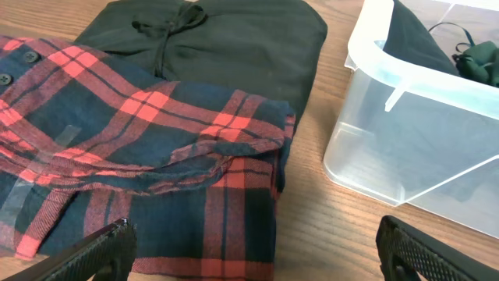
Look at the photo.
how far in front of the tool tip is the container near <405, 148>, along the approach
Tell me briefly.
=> 73 mm more.
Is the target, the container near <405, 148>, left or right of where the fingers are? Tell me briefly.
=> From what I can see, right.
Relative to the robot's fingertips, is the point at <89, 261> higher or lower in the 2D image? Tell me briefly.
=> In the 2D image, the point at <89, 261> appears lower than the robot's fingertips.
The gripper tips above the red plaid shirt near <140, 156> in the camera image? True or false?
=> False.
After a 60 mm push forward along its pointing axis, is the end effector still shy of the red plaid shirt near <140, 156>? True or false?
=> true
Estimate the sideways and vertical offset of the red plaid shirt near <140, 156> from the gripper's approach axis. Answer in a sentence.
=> It's 84 mm to the left and 24 mm down in the gripper's frame.
